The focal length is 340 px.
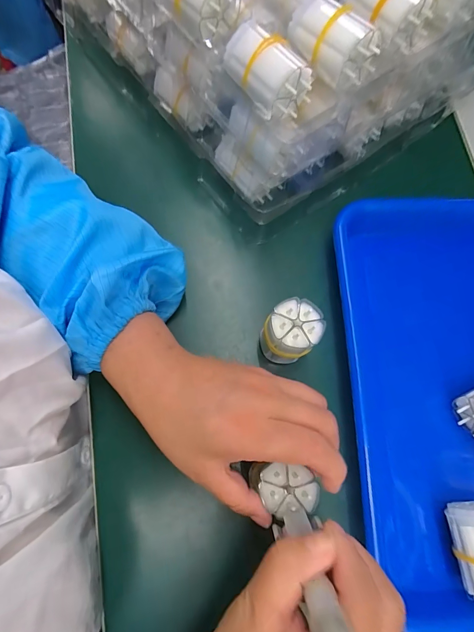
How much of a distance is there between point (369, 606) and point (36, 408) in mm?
195

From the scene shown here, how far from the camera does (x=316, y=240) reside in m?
0.35

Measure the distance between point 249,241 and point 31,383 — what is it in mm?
227

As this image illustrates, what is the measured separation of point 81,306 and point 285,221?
21.1 cm

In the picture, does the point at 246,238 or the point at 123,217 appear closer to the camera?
the point at 123,217

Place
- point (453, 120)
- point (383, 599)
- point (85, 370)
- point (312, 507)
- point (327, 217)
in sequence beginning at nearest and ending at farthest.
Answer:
point (383, 599) → point (312, 507) → point (85, 370) → point (327, 217) → point (453, 120)

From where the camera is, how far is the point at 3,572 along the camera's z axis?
0.14 m

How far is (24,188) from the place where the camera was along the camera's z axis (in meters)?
0.24

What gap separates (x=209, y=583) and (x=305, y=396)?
0.608 ft

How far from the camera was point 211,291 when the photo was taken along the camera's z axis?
325 mm

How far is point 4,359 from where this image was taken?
16.2cm

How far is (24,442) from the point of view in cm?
17.4

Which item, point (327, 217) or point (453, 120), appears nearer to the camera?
point (327, 217)

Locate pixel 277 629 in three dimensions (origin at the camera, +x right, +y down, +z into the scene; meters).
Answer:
(0.019, 0.151, 0.153)

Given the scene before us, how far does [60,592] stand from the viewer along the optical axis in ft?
0.53

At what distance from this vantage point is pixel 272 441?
18.8 centimetres

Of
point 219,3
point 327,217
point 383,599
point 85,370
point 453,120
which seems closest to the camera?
point 383,599

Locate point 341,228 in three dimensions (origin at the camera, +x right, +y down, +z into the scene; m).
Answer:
(0.089, -0.074, 0.324)

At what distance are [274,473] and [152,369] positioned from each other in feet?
0.35

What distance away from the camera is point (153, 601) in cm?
25.3

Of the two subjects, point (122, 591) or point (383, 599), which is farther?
point (122, 591)

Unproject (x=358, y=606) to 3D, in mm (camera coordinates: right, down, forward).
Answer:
(56, 137, 153)

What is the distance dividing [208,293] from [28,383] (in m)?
0.18
